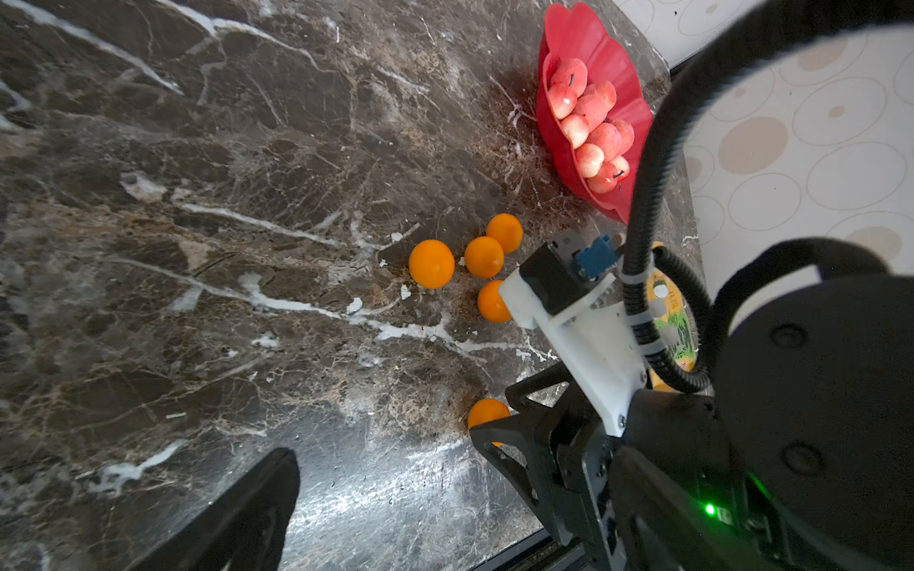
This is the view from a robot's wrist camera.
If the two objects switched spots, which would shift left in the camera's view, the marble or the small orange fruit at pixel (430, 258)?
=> the small orange fruit
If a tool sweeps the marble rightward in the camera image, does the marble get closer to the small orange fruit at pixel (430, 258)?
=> yes
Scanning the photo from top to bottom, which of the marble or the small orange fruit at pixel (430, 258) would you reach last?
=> the small orange fruit
